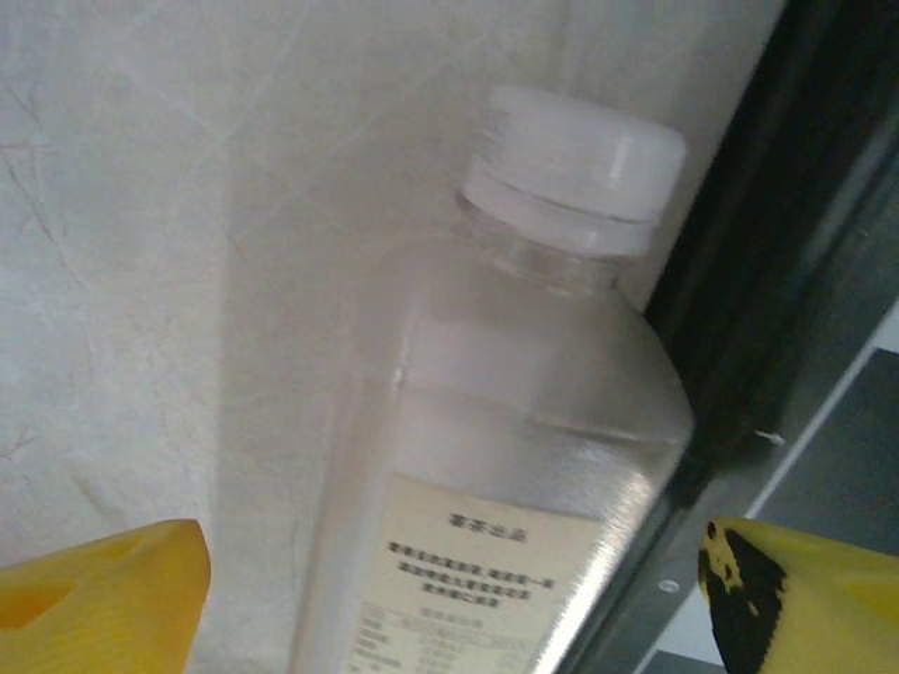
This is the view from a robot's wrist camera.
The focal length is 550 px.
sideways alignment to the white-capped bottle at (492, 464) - 0.2 in right
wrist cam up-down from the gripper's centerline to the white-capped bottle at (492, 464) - 0.8 in up
